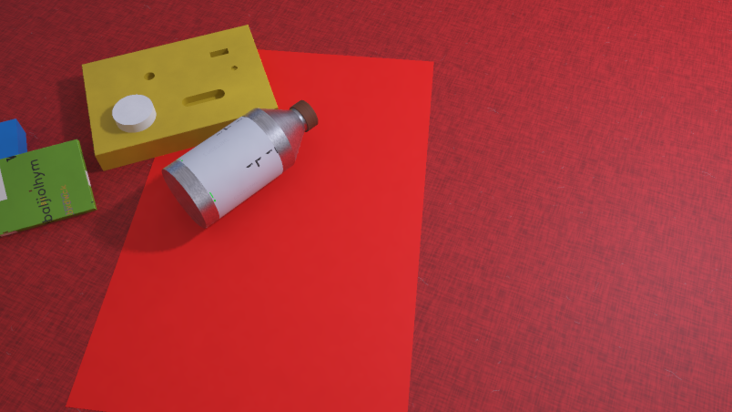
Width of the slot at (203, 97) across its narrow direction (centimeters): 1.4
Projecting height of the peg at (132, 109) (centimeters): 1.2
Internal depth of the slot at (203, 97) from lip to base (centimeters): 0.9
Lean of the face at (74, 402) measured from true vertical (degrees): 89
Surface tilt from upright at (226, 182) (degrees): 38
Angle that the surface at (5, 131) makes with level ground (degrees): 0
